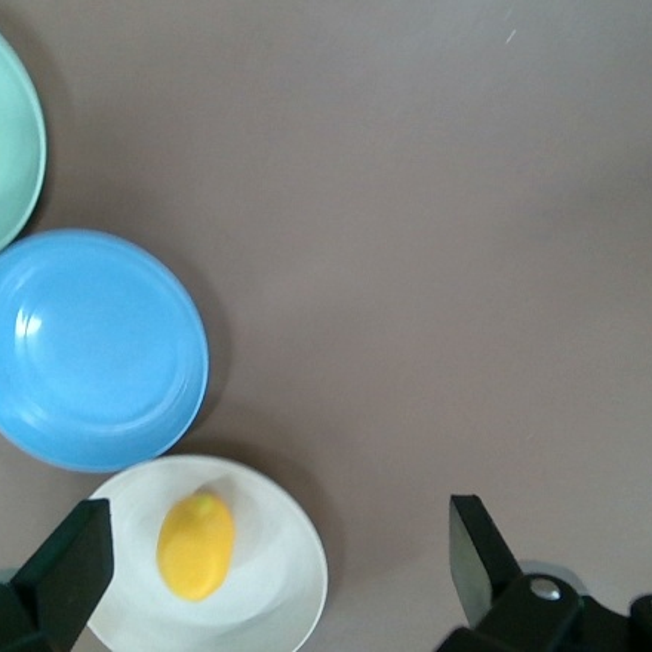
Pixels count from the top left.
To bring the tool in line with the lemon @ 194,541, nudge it left.
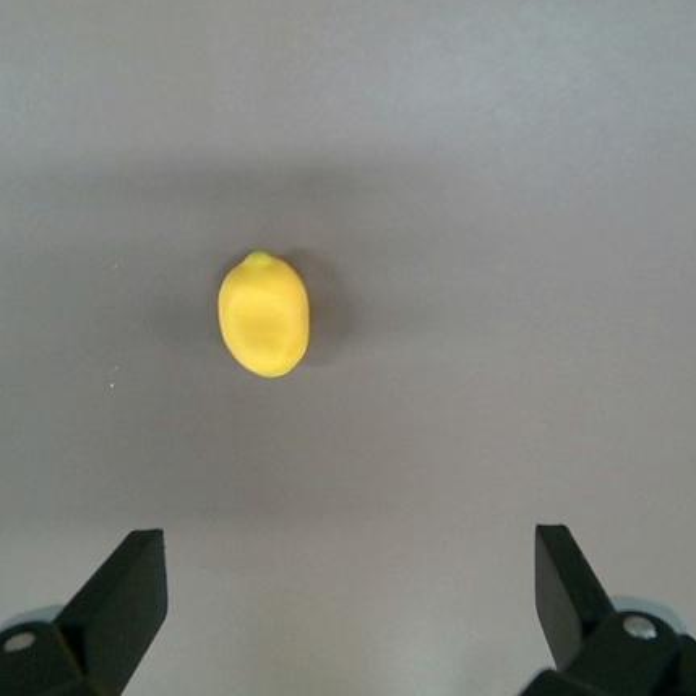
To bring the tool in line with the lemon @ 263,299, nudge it left.
